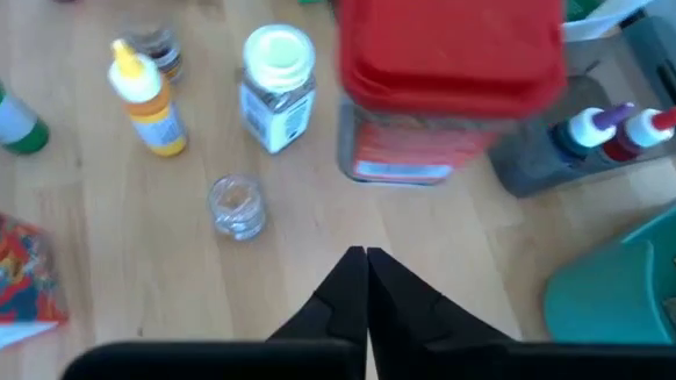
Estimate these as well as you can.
10 centimeters forward along the gripper axis — would that still leave it short of the yellow squeeze bottle at (149,104)?
A: Yes B: No
A
how far to strafe and how far to raise or lower to aim at the tin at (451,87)
A: right 1.4 centimeters, down 5.0 centimeters B: right 1.4 centimeters, up 5.0 centimeters
B
Would the red cereal box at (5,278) remain out ahead of the end effector after it moves 22 centimeters forward?
A: No B: Yes
A
What is the Euclidean distance from the gripper fingertips to the green bottle at (5,115)?
A: 56.8 centimeters B: 40.5 centimeters C: 28.9 centimeters D: 79.5 centimeters
C
Must the jaws be moved left so they line up with the yellow squeeze bottle at (149,104)?
A: Yes B: No
A
Self-check: in my camera frame, up or down to aim at the yellow squeeze bottle at (149,104)?
A: up B: down
A
